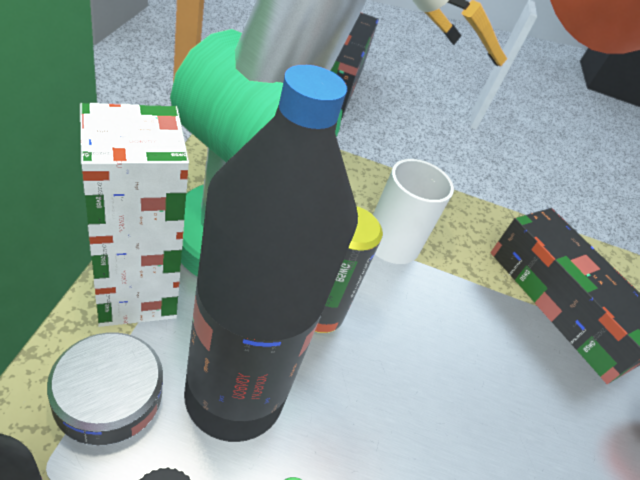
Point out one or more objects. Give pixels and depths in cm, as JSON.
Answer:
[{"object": "box", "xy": [134, 208], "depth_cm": 38.8}, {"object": "mug", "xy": [410, 211], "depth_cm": 56.8}]

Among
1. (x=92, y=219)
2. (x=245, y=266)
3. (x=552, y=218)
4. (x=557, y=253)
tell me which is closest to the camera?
(x=245, y=266)

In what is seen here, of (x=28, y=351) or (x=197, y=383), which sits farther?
(x=28, y=351)

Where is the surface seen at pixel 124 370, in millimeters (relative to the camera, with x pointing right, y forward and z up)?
(-155, 421, -104)

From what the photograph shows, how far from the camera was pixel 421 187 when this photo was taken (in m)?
0.624

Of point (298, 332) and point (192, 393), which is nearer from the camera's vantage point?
point (298, 332)

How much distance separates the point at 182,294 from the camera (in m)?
0.526

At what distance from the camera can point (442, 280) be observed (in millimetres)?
625

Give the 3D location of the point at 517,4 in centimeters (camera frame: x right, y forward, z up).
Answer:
(127.1, 341.6, 151.6)

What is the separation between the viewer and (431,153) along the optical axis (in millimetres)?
2316

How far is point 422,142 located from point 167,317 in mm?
2018

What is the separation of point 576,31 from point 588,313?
1.182 ft

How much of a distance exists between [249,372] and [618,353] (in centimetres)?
41.2

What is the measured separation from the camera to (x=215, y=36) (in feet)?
1.463

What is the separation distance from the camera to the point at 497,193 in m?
2.227

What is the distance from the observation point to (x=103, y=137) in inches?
14.43

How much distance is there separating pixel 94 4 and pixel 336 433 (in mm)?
2228

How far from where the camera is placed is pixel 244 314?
31.3cm
